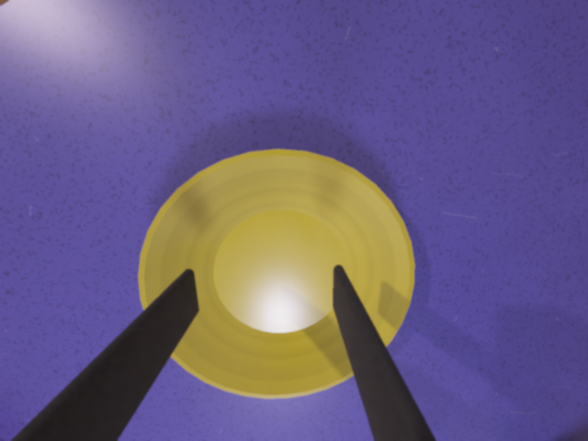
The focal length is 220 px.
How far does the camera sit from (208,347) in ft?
0.470

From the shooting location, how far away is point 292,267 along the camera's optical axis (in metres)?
0.147

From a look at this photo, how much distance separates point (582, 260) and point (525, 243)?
52 millimetres

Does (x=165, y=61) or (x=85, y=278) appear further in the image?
(x=85, y=278)

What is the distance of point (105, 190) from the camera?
131 mm

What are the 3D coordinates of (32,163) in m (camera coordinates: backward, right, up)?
(-0.125, -0.146, 0.032)

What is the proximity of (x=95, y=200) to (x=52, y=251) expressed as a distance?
44 mm

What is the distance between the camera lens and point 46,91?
11.7cm

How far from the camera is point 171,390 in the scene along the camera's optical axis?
0.168 meters

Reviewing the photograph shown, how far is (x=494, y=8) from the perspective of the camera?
0.123 metres

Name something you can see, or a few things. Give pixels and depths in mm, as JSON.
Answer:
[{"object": "plate", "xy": [277, 268], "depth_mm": 146}]

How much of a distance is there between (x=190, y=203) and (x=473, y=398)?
27.5cm

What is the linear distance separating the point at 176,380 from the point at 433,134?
24.5cm

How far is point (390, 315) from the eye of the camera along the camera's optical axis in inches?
5.56

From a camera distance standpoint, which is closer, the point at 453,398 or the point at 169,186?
the point at 169,186

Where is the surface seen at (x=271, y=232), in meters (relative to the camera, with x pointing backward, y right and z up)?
(-0.140, -0.014, -0.008)

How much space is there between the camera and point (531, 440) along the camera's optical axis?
21.1 centimetres
